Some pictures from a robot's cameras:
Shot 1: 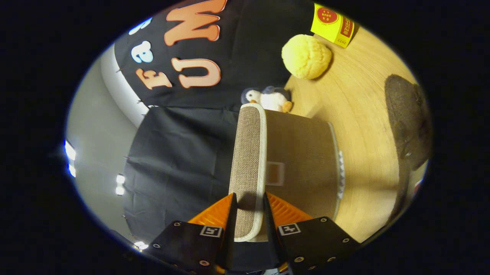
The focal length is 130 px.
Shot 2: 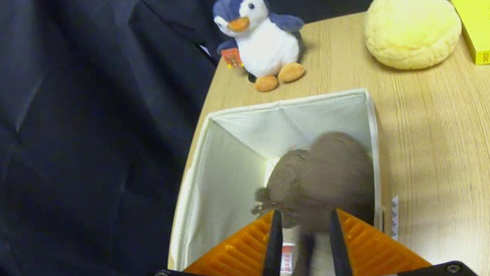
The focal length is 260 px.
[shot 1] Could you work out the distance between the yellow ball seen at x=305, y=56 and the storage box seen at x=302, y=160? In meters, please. 0.273 m
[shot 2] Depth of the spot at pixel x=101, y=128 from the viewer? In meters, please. 0.678 m
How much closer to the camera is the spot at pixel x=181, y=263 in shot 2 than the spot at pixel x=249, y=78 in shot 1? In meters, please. 0.422 m
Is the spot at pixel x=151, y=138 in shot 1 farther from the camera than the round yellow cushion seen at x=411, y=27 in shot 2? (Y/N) Y
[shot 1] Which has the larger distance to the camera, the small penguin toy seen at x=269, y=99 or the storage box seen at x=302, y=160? The small penguin toy
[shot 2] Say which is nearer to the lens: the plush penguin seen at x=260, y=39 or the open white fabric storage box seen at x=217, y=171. The open white fabric storage box
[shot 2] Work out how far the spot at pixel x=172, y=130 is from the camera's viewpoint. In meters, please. 0.859 m
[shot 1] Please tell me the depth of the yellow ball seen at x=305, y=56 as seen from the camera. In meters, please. 0.204 m
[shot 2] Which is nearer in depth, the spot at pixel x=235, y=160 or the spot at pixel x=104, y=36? The spot at pixel x=235, y=160
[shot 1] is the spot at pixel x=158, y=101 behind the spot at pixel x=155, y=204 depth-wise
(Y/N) Y
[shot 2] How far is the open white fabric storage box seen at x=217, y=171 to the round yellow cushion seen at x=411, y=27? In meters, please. 0.340 m
